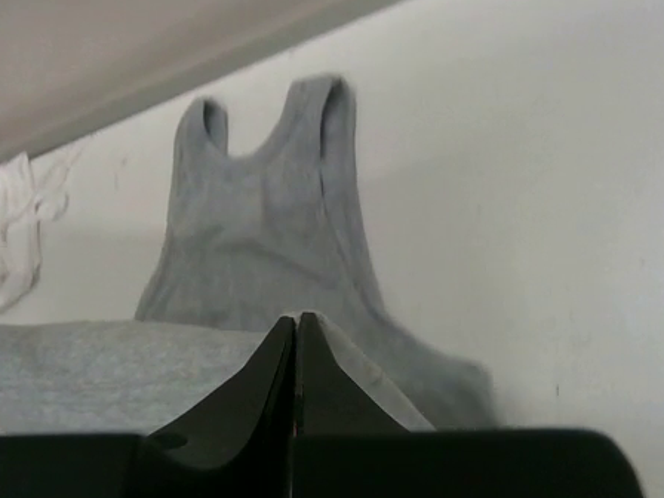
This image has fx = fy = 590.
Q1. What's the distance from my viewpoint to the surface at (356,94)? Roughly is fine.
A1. Measured from the camera, the surface at (356,94) is 42 centimeters away.

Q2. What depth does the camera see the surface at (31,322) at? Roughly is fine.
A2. The estimated depth of the surface at (31,322) from the camera is 62 centimeters.

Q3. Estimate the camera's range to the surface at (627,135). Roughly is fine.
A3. The surface at (627,135) is at a depth of 32 centimeters.

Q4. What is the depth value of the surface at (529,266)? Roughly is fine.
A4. The distance from the camera to the surface at (529,266) is 33 centimeters.

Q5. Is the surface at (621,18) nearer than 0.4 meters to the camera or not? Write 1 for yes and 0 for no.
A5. 1

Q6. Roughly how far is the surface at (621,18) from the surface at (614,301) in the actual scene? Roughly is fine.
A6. A string stretched from the surface at (621,18) to the surface at (614,301) would measure 16 centimeters.

